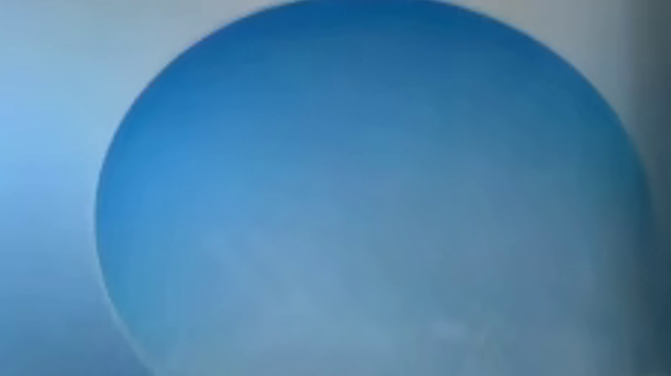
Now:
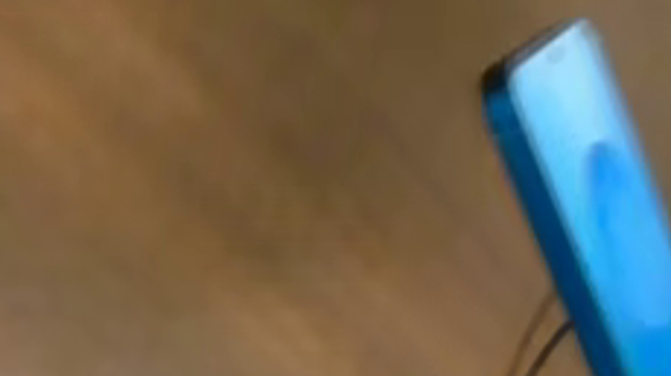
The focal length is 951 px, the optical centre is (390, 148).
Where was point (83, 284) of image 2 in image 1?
out of view
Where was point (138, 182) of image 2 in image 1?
out of view
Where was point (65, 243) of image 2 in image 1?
out of view
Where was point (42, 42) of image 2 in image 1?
out of view
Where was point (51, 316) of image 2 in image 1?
out of view
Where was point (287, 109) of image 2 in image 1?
out of view
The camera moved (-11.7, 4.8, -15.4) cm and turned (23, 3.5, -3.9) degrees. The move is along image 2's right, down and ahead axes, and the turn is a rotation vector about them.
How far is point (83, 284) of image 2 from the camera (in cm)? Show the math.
In image 1: out of view, so can't triangulate
Depth: about 42.1 cm
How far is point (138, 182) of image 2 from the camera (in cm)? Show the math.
In image 1: out of view, so can't triangulate
Depth: about 43.3 cm
